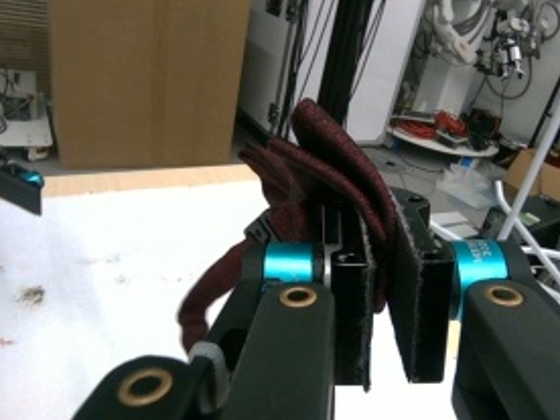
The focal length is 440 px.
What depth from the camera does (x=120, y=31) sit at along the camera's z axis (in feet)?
5.87

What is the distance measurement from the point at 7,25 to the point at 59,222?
2070 mm

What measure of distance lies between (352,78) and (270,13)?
1102 mm

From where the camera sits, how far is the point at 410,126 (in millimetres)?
3041

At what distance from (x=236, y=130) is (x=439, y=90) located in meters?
1.51

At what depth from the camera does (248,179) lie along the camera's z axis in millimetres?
717

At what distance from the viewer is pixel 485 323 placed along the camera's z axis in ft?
0.20

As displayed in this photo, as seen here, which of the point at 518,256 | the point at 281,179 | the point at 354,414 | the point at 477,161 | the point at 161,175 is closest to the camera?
the point at 518,256

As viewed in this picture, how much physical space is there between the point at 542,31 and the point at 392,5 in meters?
1.37

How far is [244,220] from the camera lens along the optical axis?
59.5 cm

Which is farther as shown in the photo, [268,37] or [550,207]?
[268,37]

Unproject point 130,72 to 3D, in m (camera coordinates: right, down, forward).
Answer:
(-0.604, -0.566, 1.878)

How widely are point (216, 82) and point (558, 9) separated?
2.49m

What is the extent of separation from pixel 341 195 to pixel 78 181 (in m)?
0.59

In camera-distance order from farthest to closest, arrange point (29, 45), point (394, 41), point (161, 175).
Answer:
point (394, 41) → point (29, 45) → point (161, 175)

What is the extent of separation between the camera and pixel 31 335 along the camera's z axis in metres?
0.38

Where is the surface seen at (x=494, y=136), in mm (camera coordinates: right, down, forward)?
(1618, -553, 3177)

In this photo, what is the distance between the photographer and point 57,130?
1.92 meters

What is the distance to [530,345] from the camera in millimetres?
55

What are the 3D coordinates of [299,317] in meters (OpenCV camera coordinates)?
(0.003, 0.016, 0.064)

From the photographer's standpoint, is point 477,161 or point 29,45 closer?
point 29,45

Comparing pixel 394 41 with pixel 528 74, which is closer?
pixel 394 41

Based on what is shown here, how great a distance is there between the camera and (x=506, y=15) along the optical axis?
2.91m
